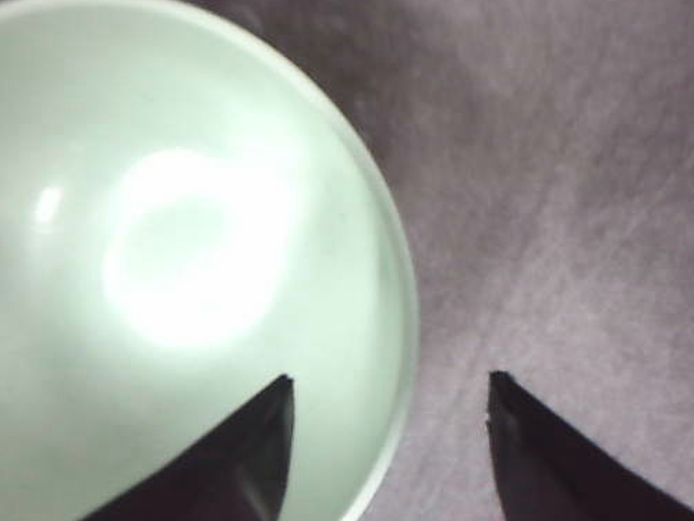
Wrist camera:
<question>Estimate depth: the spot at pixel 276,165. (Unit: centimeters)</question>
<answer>Its depth is about 17.7 centimeters.</answer>
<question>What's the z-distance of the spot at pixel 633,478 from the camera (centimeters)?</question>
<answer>8.3 centimeters.</answer>
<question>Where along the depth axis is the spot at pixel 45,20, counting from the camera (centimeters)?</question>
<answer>Looks like 13.6 centimeters.</answer>
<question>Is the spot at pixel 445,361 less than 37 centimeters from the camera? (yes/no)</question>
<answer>Yes</answer>
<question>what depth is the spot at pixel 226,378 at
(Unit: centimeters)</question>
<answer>Looks like 19.2 centimeters.</answer>
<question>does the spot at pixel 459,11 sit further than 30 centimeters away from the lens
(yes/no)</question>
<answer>No</answer>
